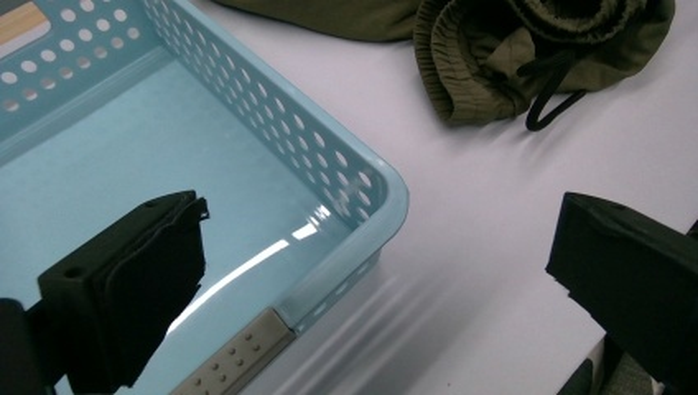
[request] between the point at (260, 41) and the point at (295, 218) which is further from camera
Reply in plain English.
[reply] The point at (260, 41), it's more distant.
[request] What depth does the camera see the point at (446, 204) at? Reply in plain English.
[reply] Its depth is about 21 centimeters.
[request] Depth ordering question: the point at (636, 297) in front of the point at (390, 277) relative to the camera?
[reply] Yes.
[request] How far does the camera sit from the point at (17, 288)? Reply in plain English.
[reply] The camera is 21 centimeters from the point at (17, 288).
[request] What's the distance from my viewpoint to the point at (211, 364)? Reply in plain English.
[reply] Somewhere near 11 centimeters.
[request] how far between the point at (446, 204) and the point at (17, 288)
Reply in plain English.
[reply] They're about 26 centimeters apart.
